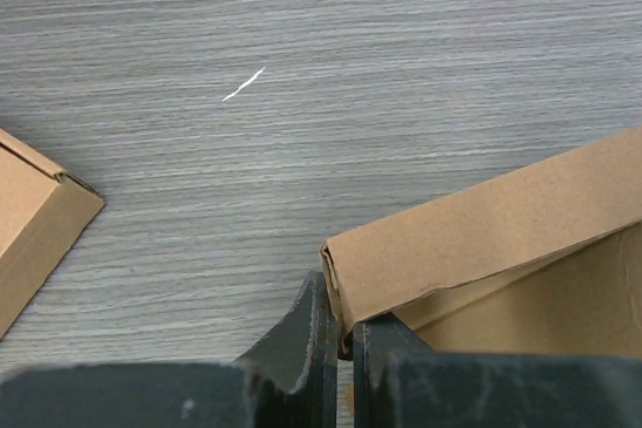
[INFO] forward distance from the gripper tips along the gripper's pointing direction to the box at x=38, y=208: 4 centimetres
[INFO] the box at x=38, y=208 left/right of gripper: left
